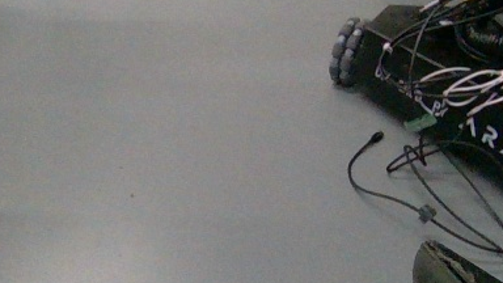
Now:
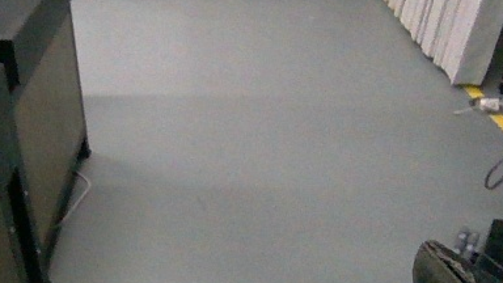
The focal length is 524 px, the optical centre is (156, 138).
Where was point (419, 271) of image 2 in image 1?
on the gripper
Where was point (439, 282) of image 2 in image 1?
on the gripper
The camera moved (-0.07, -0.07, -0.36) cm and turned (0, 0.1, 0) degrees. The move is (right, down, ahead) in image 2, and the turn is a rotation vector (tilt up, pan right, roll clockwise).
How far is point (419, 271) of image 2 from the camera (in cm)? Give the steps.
Same point in image 1: it moves with the camera, so can't triangulate
Depth by eye ≈ 9.9 cm
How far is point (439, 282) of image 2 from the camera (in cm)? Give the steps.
Same point in image 1: it moves with the camera, so can't triangulate
Depth by eye ≈ 9.1 cm
